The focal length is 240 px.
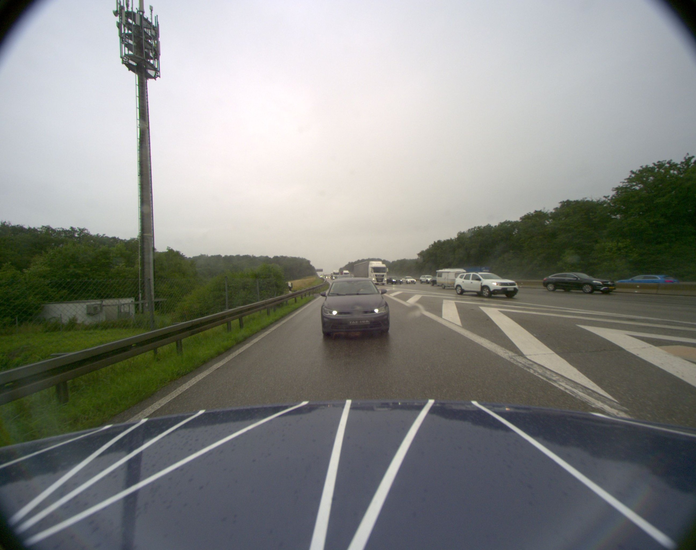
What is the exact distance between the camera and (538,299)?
47.6 ft

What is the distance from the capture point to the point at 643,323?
7.05 m

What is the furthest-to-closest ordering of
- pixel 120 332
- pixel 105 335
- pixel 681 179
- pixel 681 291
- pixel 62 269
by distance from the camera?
1. pixel 681 179
2. pixel 62 269
3. pixel 120 332
4. pixel 105 335
5. pixel 681 291

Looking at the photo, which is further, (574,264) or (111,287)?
(574,264)

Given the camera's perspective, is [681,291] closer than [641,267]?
Yes

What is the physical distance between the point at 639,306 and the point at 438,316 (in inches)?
409

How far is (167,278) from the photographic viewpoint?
5084cm

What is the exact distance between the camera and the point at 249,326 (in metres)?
8.29

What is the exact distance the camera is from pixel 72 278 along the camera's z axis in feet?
104

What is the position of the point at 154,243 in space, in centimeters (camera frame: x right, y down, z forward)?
(-2934, -516, 3687)

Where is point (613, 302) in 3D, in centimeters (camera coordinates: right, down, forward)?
(1394, 132, 1290)

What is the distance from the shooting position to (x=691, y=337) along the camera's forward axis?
210 inches

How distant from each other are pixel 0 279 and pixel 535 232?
10786 cm

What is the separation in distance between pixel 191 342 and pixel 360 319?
3.55 meters

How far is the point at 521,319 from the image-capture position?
309 inches

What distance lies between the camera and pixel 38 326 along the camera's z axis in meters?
24.0

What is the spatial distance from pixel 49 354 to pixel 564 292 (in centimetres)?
4073

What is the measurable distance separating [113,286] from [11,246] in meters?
41.3

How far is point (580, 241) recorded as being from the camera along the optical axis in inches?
2477

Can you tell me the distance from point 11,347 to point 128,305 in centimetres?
1413

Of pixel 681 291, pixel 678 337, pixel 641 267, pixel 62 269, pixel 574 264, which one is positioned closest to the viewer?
pixel 678 337

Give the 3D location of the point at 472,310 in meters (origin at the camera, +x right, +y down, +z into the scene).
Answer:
(5.09, 1.36, 10.13)

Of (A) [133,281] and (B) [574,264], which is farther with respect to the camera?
(B) [574,264]
